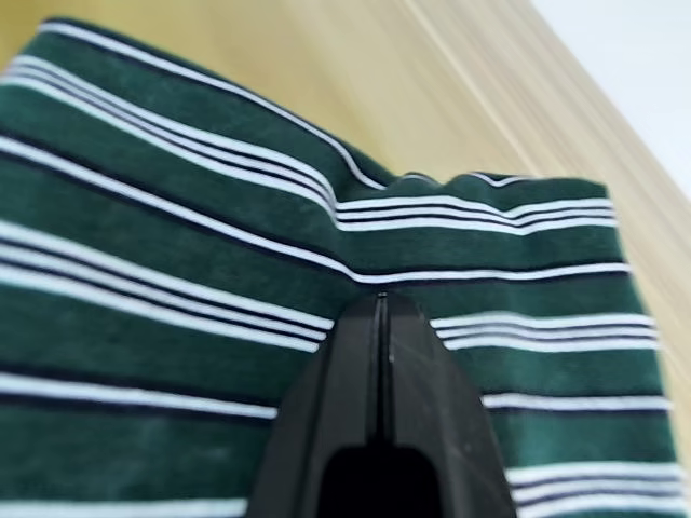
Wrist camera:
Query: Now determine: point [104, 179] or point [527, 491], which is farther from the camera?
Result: Point [527, 491]
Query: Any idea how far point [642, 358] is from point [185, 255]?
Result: 17.3 cm
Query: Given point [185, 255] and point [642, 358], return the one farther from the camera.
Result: Point [642, 358]
